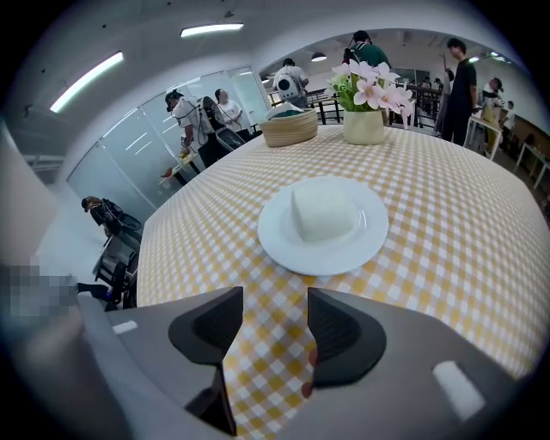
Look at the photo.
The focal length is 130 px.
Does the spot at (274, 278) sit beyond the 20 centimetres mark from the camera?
Nope.

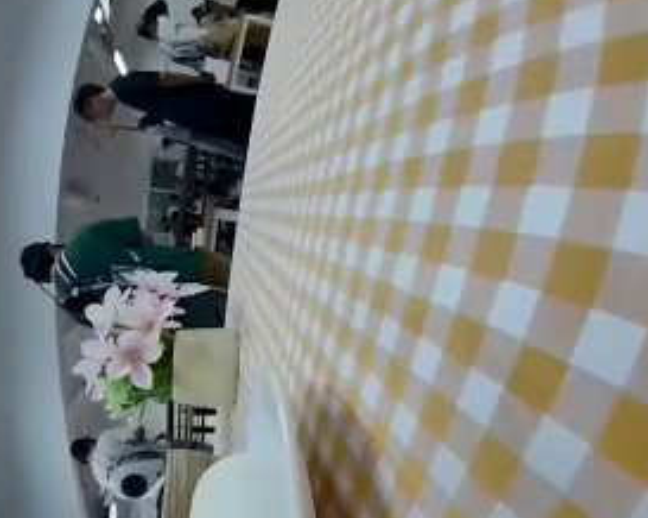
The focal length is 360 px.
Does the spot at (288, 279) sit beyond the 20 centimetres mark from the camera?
Yep.

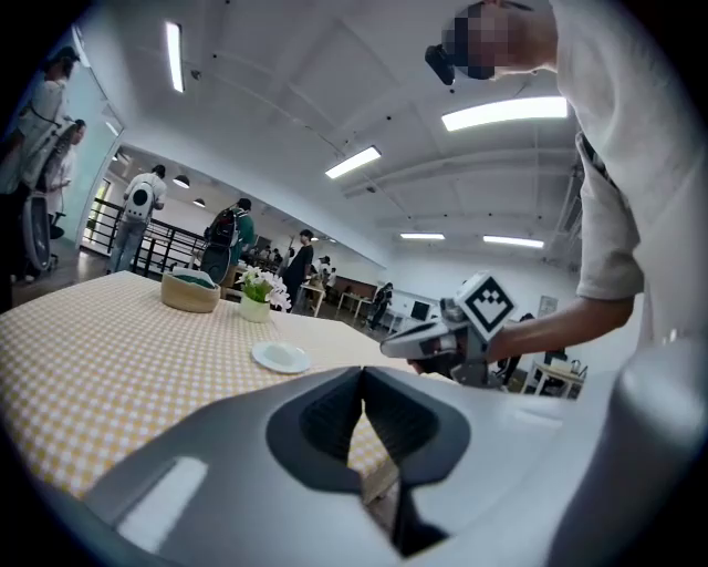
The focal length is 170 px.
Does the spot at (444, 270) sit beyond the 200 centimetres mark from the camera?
Yep.

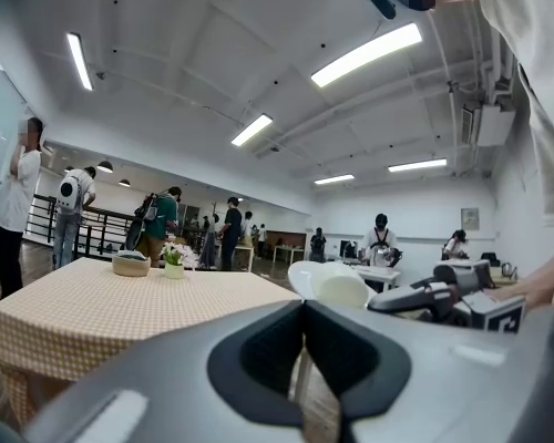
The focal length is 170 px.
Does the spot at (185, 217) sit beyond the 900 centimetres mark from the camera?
Nope.

